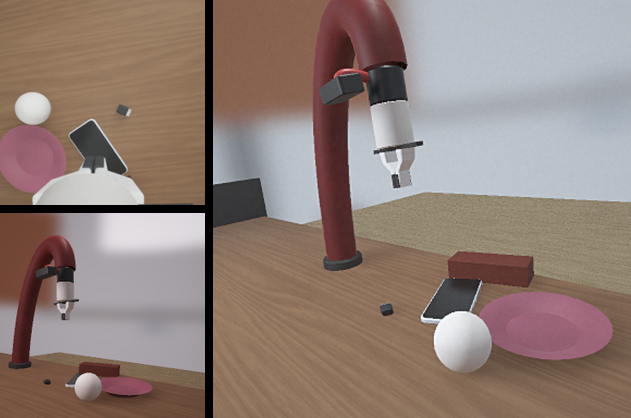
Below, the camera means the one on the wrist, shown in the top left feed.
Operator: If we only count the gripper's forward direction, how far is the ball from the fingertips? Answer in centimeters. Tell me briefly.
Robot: It's 14.7cm.
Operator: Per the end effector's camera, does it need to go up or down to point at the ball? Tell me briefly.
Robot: That's a move up.
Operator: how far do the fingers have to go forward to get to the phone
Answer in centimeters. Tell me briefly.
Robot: 19.5cm more.
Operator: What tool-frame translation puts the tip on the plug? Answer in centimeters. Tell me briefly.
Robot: Looks like 4.9cm right, 3.7cm up and 18.8cm forward.
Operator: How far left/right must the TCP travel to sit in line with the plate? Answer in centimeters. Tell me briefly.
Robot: 16.9cm left or so.
